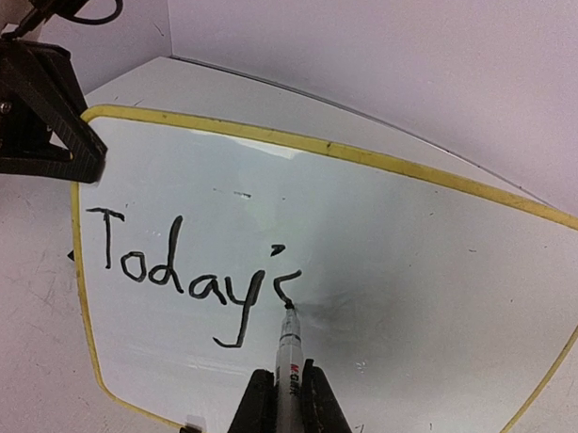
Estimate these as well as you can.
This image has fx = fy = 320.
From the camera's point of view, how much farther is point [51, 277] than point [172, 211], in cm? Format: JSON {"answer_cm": 15.3}
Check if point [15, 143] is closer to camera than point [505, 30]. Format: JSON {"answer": true}
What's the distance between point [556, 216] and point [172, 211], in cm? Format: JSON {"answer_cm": 17.6}
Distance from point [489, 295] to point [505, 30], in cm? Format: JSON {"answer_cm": 44.0}
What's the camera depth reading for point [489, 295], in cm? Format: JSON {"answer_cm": 13.0}
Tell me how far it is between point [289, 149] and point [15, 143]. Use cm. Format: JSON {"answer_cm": 15.3}
